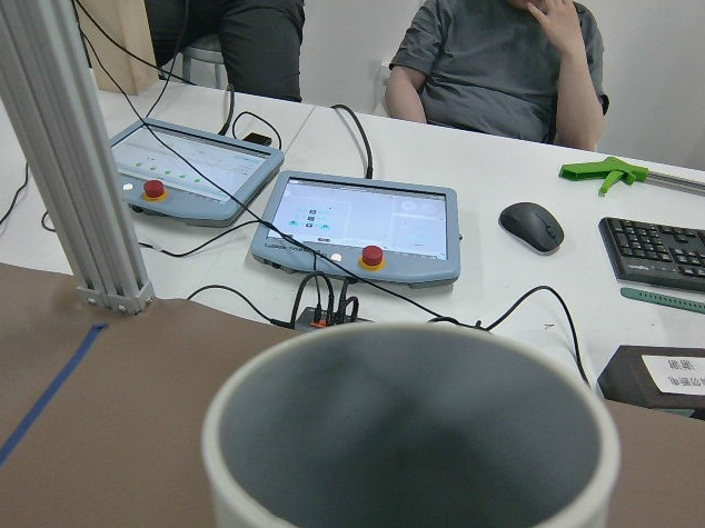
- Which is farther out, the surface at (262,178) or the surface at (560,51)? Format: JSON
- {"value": "surface at (560,51)"}
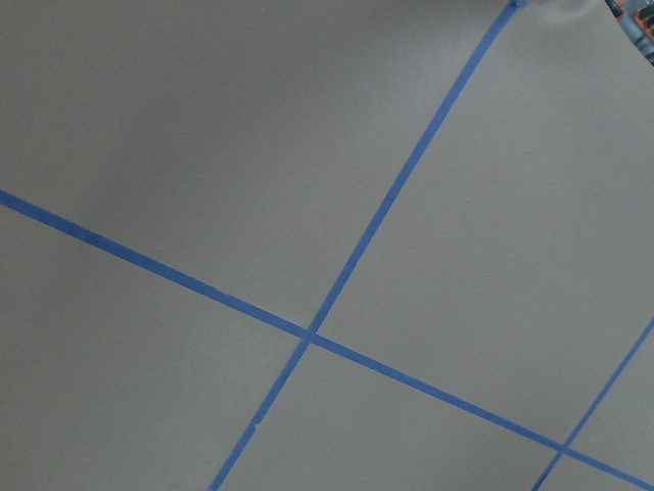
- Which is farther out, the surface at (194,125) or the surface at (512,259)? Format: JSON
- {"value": "surface at (512,259)"}
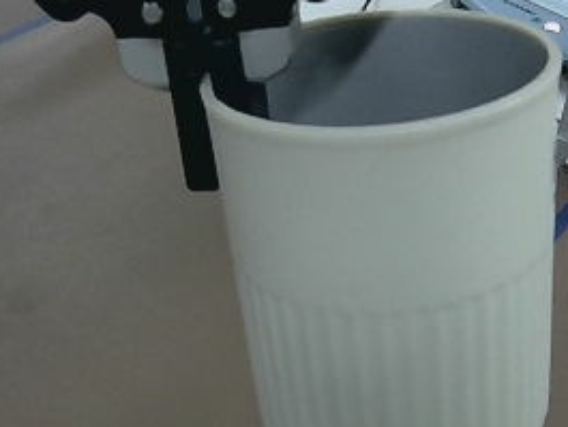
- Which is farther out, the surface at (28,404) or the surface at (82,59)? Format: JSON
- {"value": "surface at (82,59)"}
